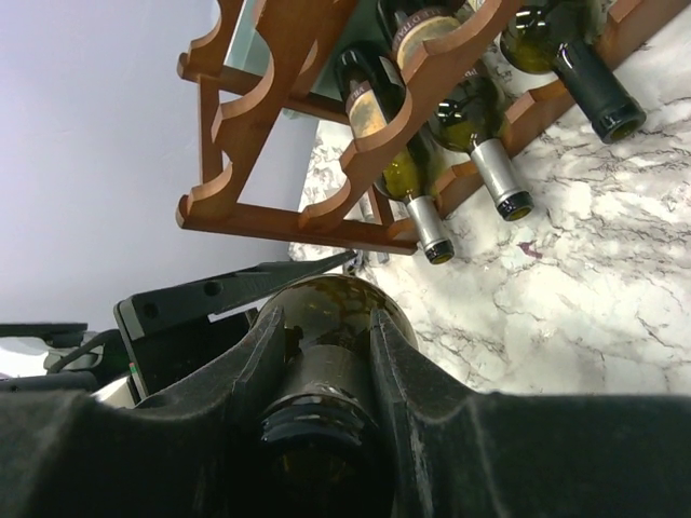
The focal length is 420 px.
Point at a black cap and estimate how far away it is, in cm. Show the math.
Location: (516, 205)
Edges: (502, 216), (530, 197)
Size in the image = sqrt((530 - 502)^2 + (216 - 197)^2) = 34 px
Real size ≈ 2.6 cm
Distance from the camera = focal length * real size / size in the image = 420 * 2.6 / 34 = 32.1 cm
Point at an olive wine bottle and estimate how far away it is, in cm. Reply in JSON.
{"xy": [466, 123], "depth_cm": 38.0}
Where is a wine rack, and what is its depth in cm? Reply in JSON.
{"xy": [300, 29], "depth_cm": 24.7}
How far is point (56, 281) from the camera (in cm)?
71.7
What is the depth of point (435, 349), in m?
0.47
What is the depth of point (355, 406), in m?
0.09
